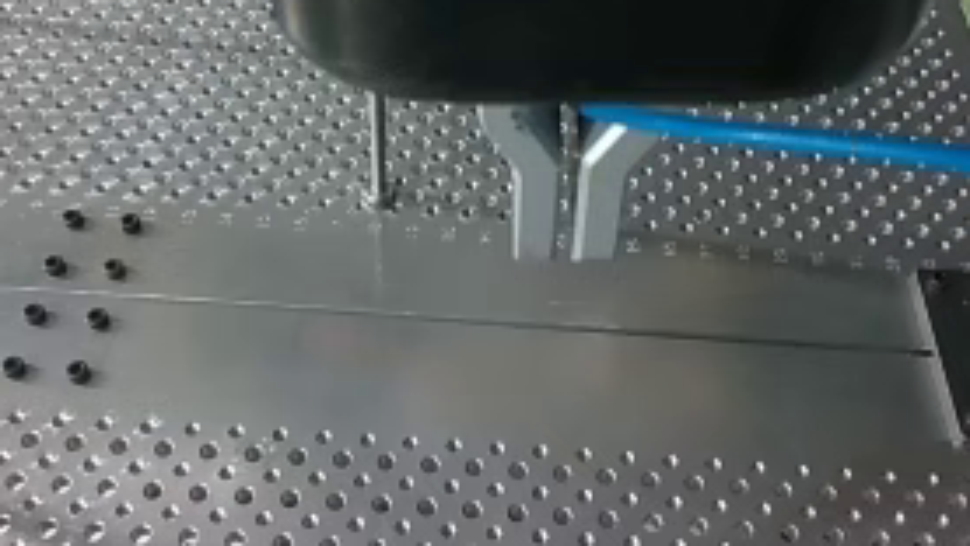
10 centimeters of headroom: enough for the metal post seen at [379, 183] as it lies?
Yes.

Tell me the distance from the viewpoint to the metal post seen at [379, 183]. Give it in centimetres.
58.0 centimeters.

